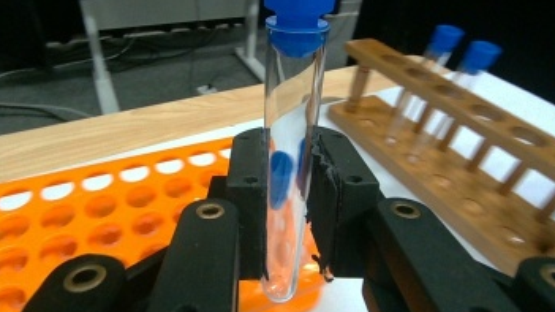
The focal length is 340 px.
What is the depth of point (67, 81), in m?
1.60
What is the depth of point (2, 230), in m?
0.18
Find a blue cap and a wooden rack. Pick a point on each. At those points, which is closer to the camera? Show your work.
Blue cap: at (484, 51), depth ≈ 22.5 cm
Wooden rack: at (511, 230), depth ≈ 25.0 cm
Comparison: 22.5 < 25.0
Closer: blue cap
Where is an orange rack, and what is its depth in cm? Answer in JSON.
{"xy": [2, 230], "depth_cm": 18.2}
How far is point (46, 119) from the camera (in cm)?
136.6
